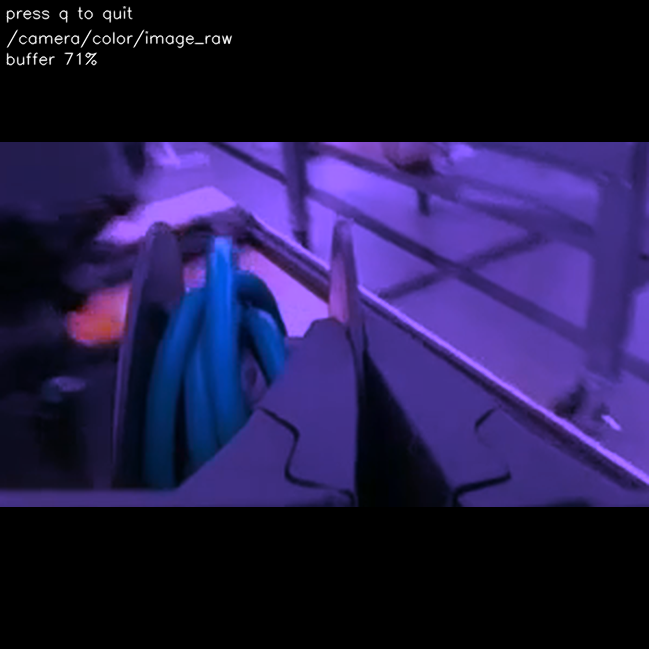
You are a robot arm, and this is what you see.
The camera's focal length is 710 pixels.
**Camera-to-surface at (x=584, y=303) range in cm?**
213.0 centimetres or so.

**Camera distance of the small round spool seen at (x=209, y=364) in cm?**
Depth: 10.8 centimetres.

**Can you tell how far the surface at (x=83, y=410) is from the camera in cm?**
The depth is 18.7 centimetres.

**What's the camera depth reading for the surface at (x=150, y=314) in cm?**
Depth: 10.9 centimetres.

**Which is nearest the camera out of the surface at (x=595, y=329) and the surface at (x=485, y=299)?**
The closer one is the surface at (x=595, y=329).

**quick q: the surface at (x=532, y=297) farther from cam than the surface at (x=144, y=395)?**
yes

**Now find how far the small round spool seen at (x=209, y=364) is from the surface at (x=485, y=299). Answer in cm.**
It comes to 215.1 centimetres.

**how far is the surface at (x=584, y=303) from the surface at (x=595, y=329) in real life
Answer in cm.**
Somewhere around 64.6 centimetres.

